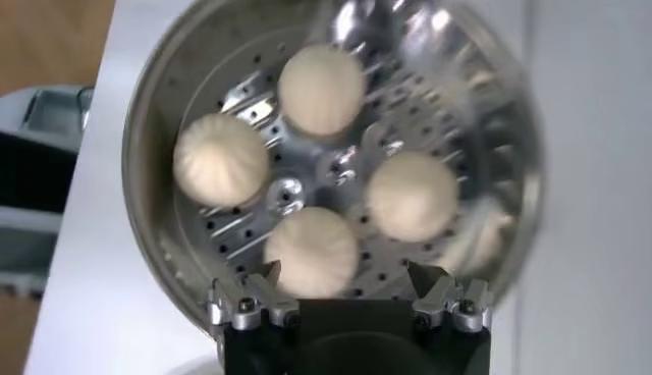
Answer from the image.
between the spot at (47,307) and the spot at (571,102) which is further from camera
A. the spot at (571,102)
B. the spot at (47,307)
A
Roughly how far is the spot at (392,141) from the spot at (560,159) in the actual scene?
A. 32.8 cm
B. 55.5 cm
A
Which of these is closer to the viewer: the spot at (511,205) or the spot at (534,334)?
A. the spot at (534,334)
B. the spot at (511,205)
B
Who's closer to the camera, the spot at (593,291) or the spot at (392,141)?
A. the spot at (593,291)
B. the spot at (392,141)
B
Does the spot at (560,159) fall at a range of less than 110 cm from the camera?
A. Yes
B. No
A
